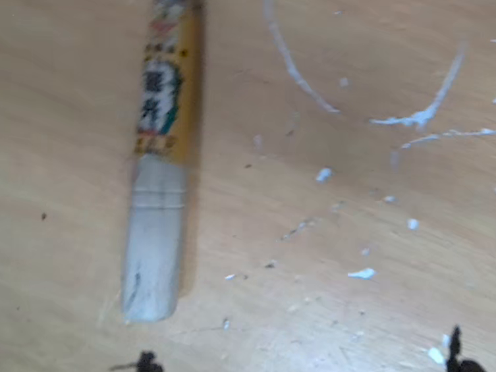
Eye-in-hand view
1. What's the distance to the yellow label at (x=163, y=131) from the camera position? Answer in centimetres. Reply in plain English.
The yellow label at (x=163, y=131) is at a depth of 19.1 centimetres.
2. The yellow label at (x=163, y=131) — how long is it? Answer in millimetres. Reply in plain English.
The longest side of the yellow label at (x=163, y=131) is approximately 64 millimetres.
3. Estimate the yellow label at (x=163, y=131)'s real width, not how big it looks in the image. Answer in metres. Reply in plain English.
For the yellow label at (x=163, y=131), the width is 0.024 metres.
